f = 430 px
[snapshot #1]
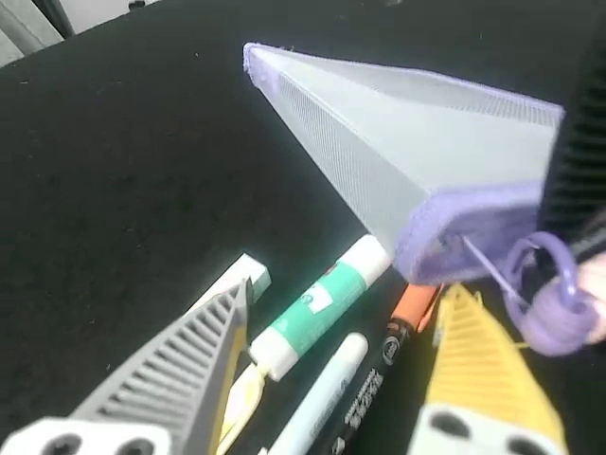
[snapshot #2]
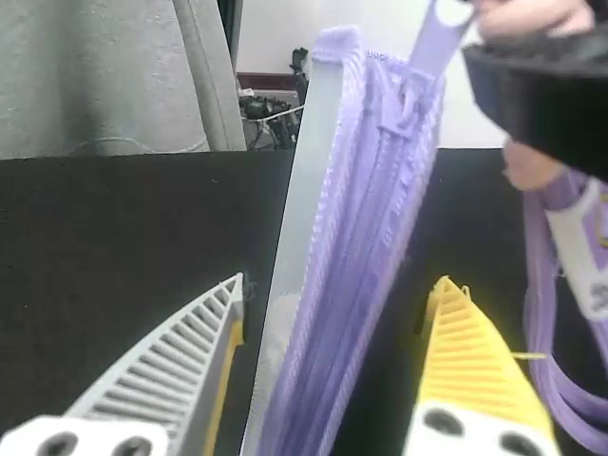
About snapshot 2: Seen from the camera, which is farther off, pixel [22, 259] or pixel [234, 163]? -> Pixel [234, 163] is deeper.
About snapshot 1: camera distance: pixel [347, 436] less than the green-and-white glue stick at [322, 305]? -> yes
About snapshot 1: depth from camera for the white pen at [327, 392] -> 18.3 centimeters from the camera.
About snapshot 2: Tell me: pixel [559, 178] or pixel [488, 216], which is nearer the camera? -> Should be pixel [559, 178].
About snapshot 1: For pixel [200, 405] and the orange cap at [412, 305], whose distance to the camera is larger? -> The orange cap at [412, 305], by depth.
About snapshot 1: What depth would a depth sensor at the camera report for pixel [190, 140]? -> Close to 31.2 centimeters.
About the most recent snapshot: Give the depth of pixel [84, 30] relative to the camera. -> Pixel [84, 30] sits about 44.1 centimeters away.
